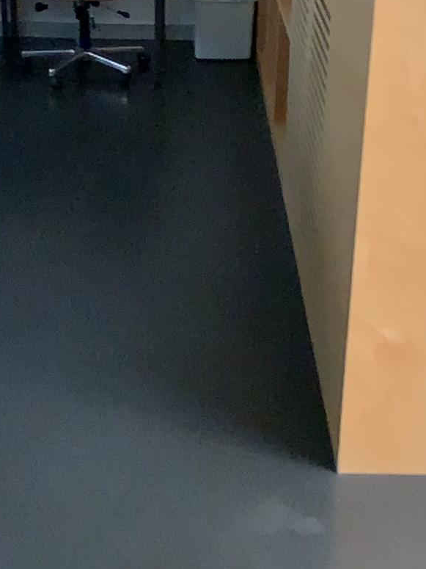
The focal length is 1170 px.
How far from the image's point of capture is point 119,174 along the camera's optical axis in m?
4.24

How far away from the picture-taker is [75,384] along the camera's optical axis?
2962 millimetres

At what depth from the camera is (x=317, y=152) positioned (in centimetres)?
312

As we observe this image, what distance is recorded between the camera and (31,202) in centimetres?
399

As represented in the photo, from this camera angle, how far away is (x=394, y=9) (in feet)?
7.20

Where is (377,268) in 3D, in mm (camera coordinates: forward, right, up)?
(2422, 340, 34)

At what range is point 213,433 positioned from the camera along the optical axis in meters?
2.79

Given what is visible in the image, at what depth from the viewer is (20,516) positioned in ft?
8.17

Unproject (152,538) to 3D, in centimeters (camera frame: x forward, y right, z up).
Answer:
(244, -12, -51)

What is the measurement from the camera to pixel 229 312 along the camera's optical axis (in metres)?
3.32

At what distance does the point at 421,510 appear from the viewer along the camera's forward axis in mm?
2542
